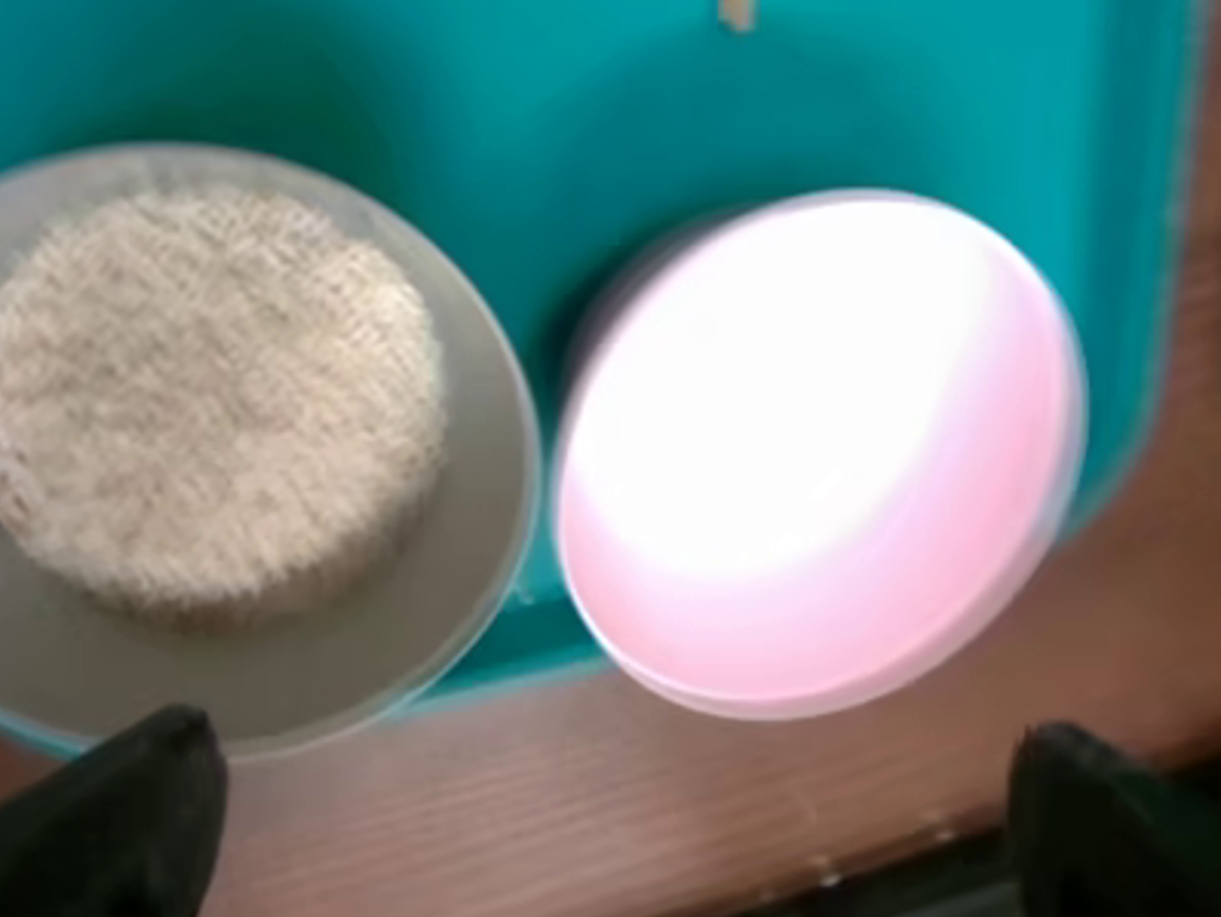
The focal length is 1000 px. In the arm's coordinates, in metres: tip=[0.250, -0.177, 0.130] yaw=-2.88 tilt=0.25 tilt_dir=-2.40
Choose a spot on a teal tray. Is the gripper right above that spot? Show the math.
Teal tray: pixel (431, 32)
Going straight down, the gripper lands at: (492, 394)
Gap right in the picture: about -0.007 m
Gap up in the picture: about 0.068 m
Picture right, in the arm's axes = (cos(yaw), sin(yaw)) = (cos(-2.88), sin(-2.88)) = (-0.966, -0.259)
Picture up, in the arm's axes = (-sin(yaw), cos(yaw)) = (0.259, -0.966)
Move = gap right * picture right + gap up * picture up = -0.007 * (-0.966, -0.259) + 0.068 * (0.259, -0.966) = (0.024, -0.064) m
Goal = tip + move = (0.250, -0.177) + (0.024, -0.064) = (0.274, -0.241) m
Distance to move = sqrt(0.024^2 + (-0.064)^2) = 0.068 m
Lined up (within 0.02 m)? 0.068 >= 0.02, so no
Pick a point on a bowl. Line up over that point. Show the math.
Bowl: pixel (56, 667)
Going straight down, the gripper lands at: (492, 394)
Gap right in the picture: about -0.090 m
Gap up in the picture: about -0.055 m
Picture right, in the arm's axes = (cos(yaw), sin(yaw)) = (cos(-2.88), sin(-2.88)) = (-0.966, -0.259)
Picture up, in the arm's axes = (-sin(yaw), cos(yaw)) = (0.259, -0.966)
Move = gap right * picture right + gap up * picture up = -0.090 * (-0.966, -0.259) + (-0.055) * (0.259, -0.966) = (0.073, 0.076) m
Goal = tip + move = (0.250, -0.177) + (0.073, 0.076) = (0.323, -0.101) m
Distance to move = sqrt(0.073^2 + 0.076^2) = 0.105 m
Lined up already (within 0.02 m)? 0.105 >= 0.02, so no
